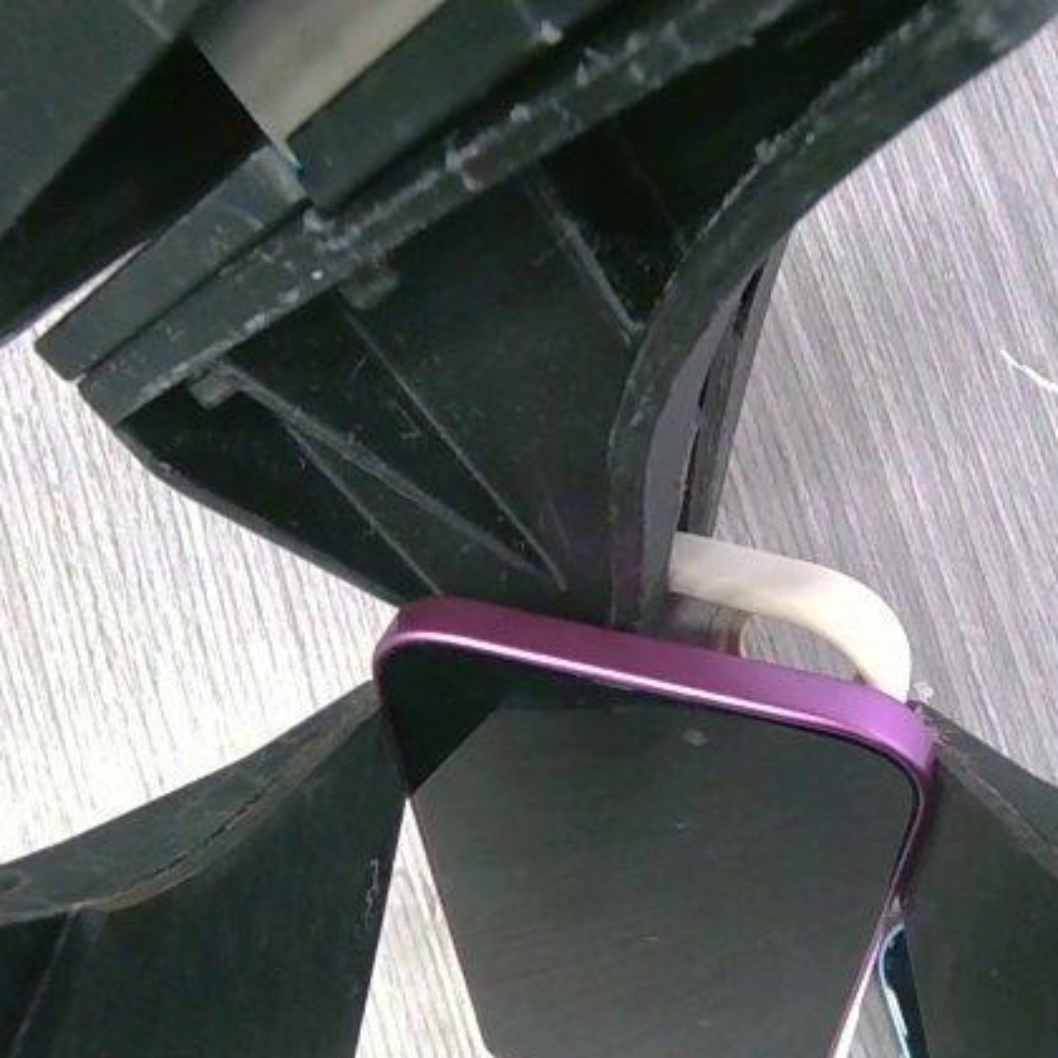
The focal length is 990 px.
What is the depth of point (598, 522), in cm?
10.5
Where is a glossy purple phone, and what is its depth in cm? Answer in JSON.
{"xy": [666, 830], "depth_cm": 13.1}
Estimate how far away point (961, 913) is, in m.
0.110
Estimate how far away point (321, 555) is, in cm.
11.9
